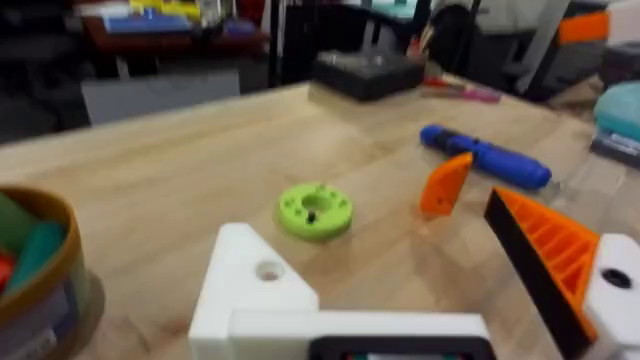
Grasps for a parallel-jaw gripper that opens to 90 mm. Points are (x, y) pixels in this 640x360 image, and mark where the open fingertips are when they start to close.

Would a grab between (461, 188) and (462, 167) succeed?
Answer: Yes

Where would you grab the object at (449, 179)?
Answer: [[424, 169], [478, 184]]

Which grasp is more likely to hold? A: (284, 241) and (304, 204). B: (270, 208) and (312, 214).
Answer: B

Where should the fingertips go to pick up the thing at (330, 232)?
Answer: [[269, 232], [318, 212]]

